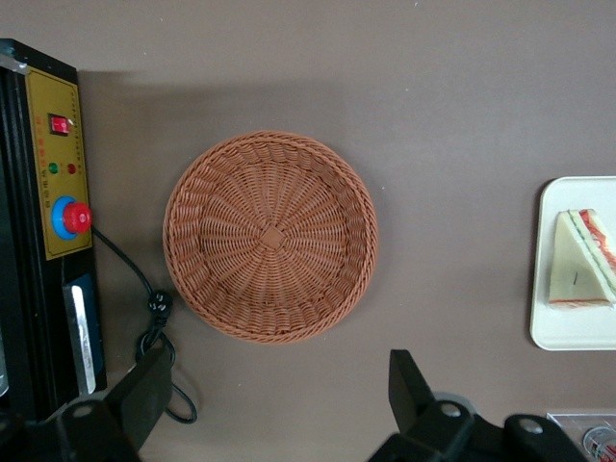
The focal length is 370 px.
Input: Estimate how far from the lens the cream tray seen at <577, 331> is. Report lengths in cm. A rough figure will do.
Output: Approximately 57 centimetres.
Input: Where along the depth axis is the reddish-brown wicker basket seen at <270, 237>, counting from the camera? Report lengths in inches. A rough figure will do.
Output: That's 21 inches.
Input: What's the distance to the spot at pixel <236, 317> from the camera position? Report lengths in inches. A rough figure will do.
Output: Close to 21 inches.
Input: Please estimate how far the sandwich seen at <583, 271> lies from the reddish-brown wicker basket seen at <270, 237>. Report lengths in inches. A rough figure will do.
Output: I'd say 17 inches.
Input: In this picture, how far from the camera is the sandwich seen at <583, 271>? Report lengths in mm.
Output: Approximately 501 millimetres.
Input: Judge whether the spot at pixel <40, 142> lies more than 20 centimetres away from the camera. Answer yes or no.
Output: yes
